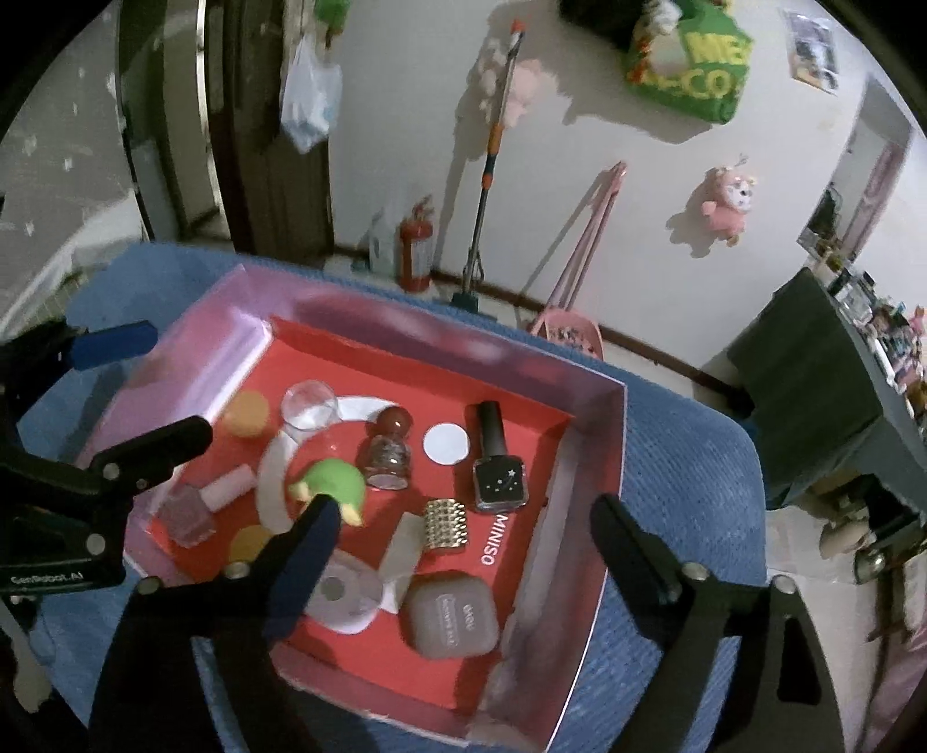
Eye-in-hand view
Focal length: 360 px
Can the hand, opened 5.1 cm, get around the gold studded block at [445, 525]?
Yes.

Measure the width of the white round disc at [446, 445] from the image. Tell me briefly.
3.3 cm

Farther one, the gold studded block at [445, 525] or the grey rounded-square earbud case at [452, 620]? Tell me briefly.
The more distant is the gold studded block.

